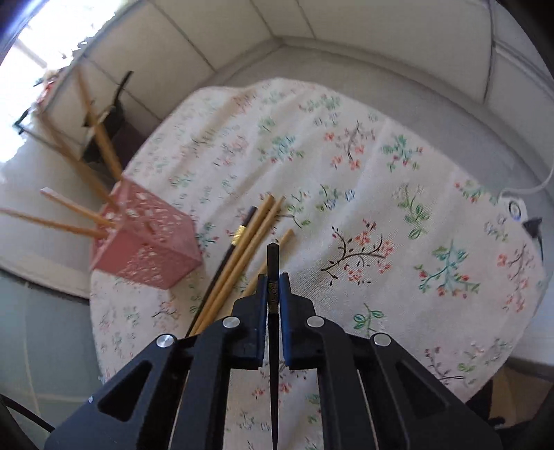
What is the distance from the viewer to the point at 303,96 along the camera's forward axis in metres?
0.242

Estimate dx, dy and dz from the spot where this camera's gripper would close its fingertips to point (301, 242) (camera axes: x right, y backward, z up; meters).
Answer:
(0.022, -0.046, 0.026)

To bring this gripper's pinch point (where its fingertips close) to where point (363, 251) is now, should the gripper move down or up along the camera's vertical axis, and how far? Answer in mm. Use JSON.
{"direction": "up", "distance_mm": 19}

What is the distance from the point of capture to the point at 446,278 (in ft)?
0.370

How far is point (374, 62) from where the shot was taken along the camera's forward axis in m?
0.558

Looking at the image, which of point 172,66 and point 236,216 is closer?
point 236,216

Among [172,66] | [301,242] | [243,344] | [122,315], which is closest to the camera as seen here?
[243,344]

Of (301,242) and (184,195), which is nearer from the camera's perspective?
(301,242)

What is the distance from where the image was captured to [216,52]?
0.807 metres

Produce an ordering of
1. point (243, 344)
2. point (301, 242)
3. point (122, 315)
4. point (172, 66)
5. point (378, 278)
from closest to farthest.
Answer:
point (243, 344) → point (378, 278) → point (301, 242) → point (122, 315) → point (172, 66)

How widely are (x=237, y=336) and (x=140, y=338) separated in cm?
24.5

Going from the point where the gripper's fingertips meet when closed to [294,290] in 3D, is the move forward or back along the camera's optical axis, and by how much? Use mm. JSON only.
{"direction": "forward", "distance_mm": 34}

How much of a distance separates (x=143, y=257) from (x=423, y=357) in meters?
0.240

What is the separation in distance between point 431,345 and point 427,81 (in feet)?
2.405

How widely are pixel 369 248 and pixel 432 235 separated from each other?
0.172 ft

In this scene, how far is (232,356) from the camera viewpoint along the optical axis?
0.067 metres

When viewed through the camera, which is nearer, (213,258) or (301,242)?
(301,242)

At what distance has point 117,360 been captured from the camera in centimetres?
23.0

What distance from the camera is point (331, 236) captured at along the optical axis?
16.5 centimetres

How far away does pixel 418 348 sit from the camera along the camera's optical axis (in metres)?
0.106

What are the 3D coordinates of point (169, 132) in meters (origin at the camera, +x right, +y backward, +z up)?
(-0.216, -0.372, 0.201)

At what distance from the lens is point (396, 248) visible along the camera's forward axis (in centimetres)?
14.0

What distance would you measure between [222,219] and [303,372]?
0.166 metres

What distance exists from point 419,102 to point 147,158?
745 millimetres

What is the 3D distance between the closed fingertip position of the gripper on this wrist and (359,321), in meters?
0.067

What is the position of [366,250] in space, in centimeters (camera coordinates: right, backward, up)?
(7.0, -15.0, -1.6)

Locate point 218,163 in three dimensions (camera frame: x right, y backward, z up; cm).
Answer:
(-7.1, -26.3, 8.6)
